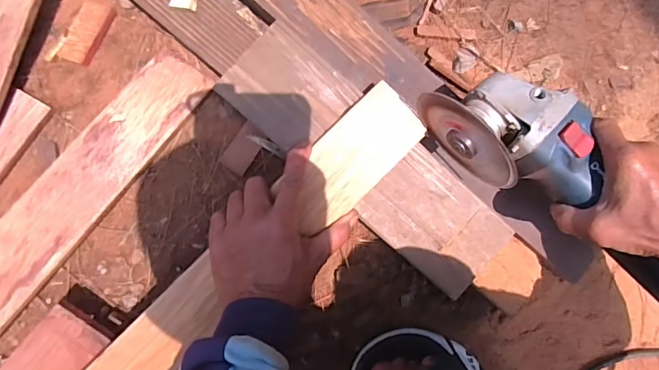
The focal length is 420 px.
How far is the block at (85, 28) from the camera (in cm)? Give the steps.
Edge pixels: (104, 0), (69, 62)
Actual size: about 7.2 cm
Size in the image = sqrt((104 - 69)^2 + (62 - 0)^2) = 71 px
Distance = focal length * actual size / size in the image = 420 * 7.2 / 71 = 42.6 cm
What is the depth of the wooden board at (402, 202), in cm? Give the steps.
Edge pixels: (246, 49), (487, 261)
Actual size: about 30.6 cm
Size in the image = sqrt((487 - 246)^2 + (261 - 49)^2) = 321 px
Distance = focal length * actual size / size in the image = 420 * 30.6 / 321 = 40.0 cm
